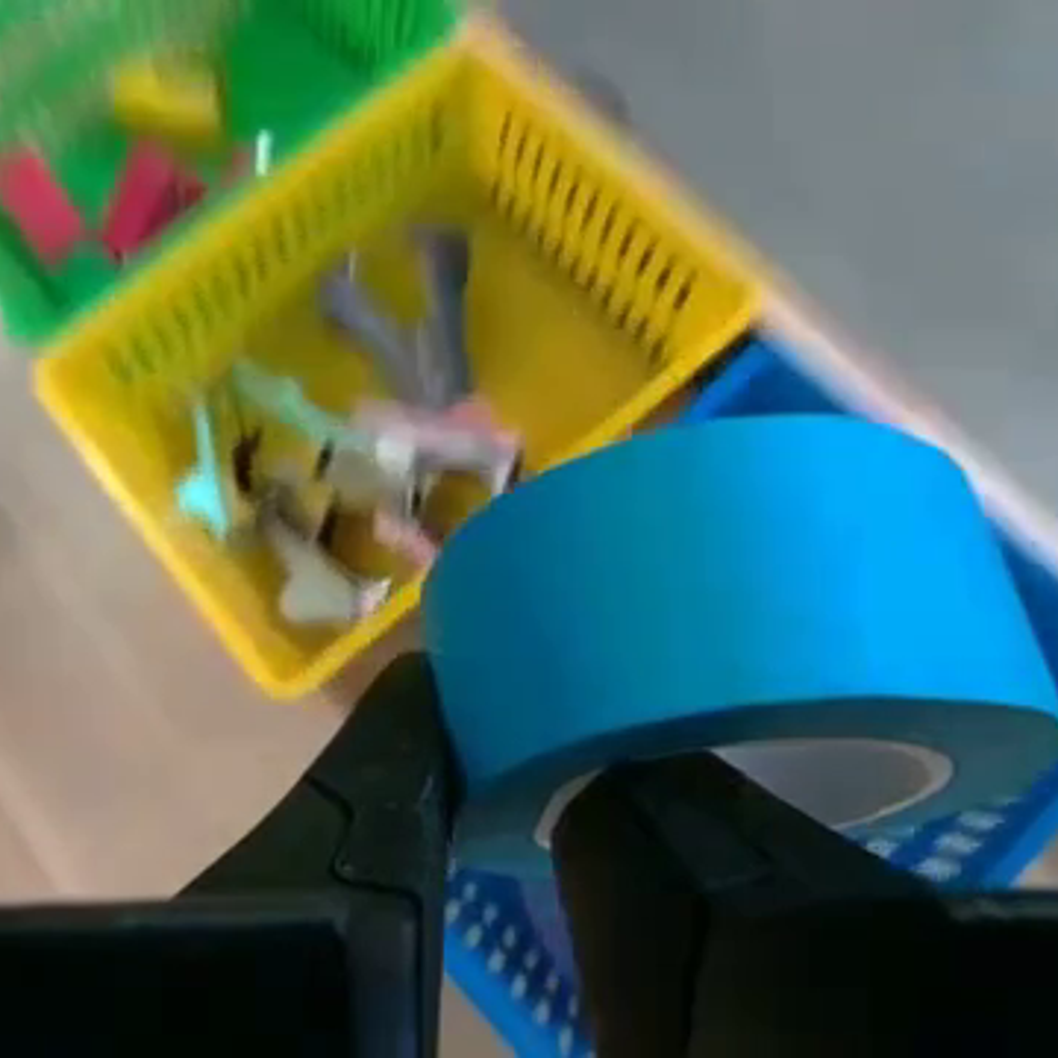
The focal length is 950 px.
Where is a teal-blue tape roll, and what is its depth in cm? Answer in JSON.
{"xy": [733, 589], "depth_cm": 7.1}
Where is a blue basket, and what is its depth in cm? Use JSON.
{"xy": [968, 850], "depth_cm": 19.2}
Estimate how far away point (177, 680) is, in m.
0.273
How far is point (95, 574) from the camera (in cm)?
28.5
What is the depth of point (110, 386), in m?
0.252
